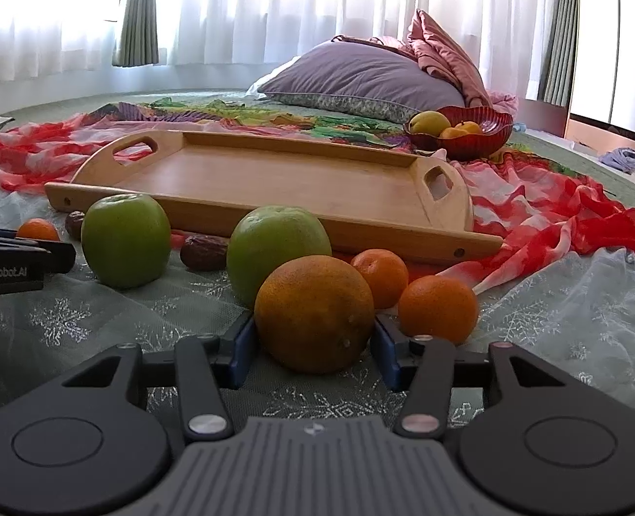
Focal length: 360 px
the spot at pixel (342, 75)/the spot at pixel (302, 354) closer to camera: spot at pixel (302, 354)
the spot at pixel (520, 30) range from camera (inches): 52.9
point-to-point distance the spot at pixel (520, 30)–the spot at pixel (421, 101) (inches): 43.0
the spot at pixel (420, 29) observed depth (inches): 43.0
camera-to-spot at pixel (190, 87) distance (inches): 66.8
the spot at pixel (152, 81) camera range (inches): 66.0
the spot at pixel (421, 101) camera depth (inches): 35.9
